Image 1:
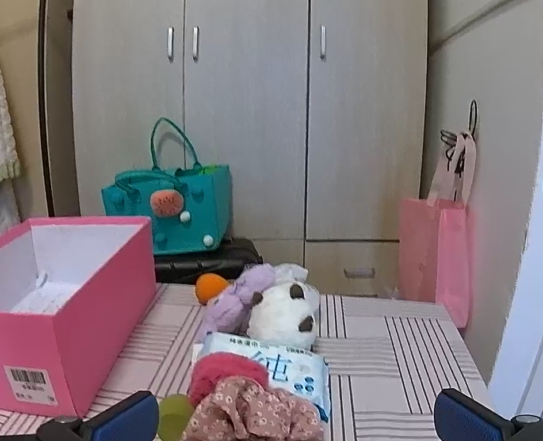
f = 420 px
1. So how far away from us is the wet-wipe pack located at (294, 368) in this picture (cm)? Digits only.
38.1
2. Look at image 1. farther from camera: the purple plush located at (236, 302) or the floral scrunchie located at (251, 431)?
purple plush
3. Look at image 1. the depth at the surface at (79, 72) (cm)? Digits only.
116.4
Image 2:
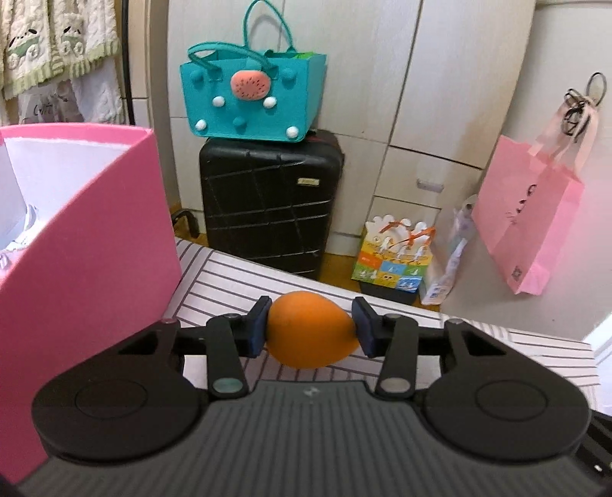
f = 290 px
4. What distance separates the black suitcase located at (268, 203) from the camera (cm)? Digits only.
70.8
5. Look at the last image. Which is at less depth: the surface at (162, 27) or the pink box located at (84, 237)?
pink box located at (84, 237)
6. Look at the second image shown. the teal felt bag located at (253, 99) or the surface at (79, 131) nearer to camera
surface at (79, 131)
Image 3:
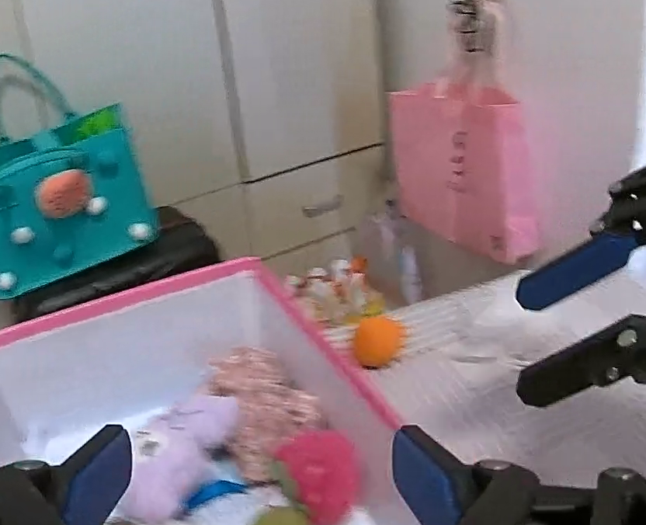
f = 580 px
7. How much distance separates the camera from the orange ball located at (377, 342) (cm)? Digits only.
45.4
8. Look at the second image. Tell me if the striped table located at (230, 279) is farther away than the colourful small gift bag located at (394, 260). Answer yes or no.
no
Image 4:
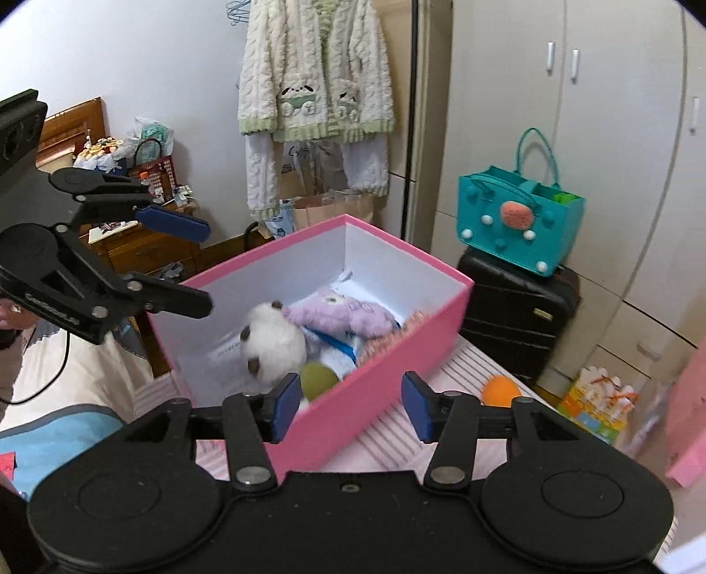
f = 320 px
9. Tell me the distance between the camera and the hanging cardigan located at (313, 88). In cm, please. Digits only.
89.2
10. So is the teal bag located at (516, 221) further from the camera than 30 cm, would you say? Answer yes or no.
yes
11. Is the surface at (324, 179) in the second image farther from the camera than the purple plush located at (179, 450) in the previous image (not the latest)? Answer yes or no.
yes
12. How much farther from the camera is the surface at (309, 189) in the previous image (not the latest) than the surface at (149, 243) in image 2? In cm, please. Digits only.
112.9
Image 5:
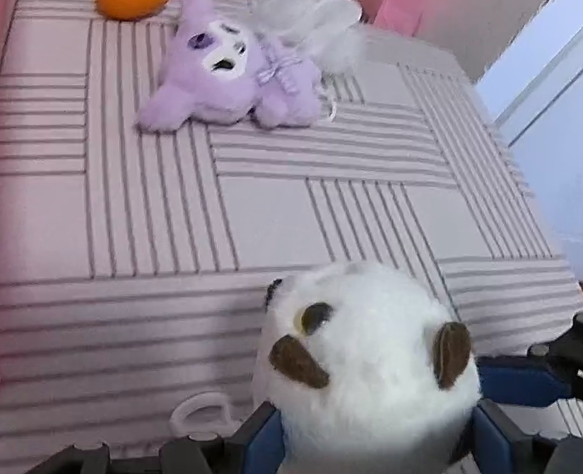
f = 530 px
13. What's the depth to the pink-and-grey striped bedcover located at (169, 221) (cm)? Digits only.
26.0
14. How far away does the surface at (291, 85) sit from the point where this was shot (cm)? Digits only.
30.6
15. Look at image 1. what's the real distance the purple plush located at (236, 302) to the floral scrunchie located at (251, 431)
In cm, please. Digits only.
20.9
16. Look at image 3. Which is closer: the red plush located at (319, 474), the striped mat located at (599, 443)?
red plush
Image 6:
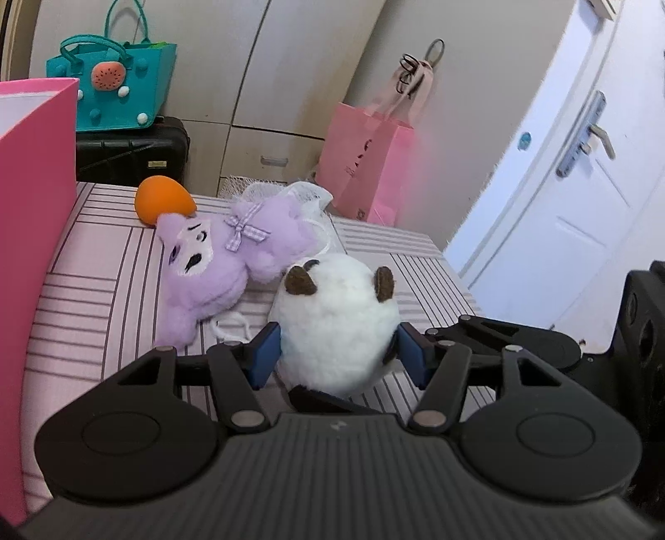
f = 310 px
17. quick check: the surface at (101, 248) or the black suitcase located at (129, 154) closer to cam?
surface at (101, 248)
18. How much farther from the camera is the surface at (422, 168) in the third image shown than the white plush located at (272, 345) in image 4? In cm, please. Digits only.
73.7
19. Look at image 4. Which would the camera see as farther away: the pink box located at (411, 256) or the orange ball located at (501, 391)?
pink box
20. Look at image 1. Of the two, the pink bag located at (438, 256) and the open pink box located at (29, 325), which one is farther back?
pink bag
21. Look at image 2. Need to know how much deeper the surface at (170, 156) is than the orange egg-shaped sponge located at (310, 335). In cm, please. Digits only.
90.4
